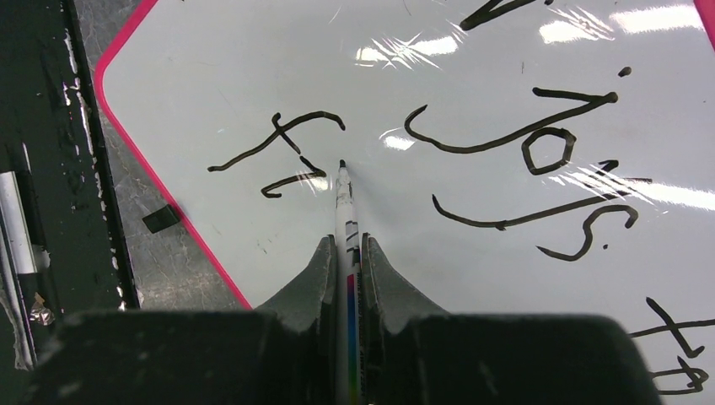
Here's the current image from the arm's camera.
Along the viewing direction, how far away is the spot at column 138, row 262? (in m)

0.26

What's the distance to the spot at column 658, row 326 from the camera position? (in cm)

17

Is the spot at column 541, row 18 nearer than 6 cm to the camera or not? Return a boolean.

False

